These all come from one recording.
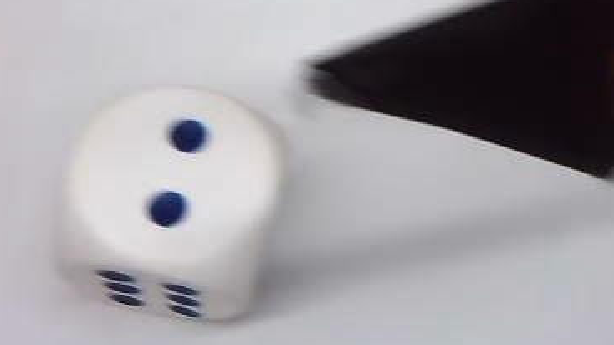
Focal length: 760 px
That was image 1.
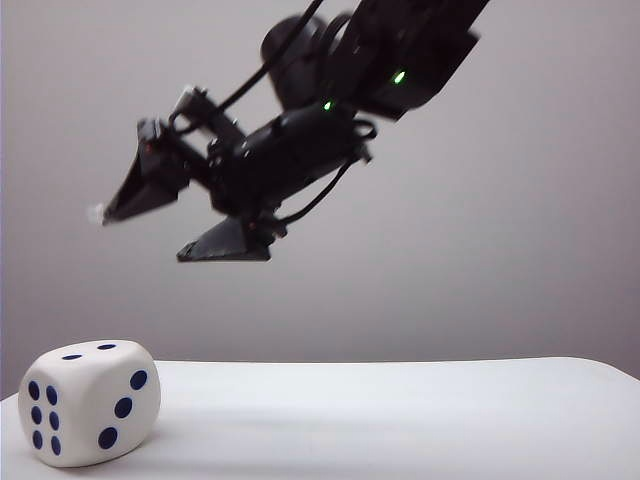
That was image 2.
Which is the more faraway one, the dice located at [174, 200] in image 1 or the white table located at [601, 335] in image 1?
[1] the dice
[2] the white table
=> 2
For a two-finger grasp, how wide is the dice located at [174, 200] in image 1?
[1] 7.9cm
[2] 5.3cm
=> 1
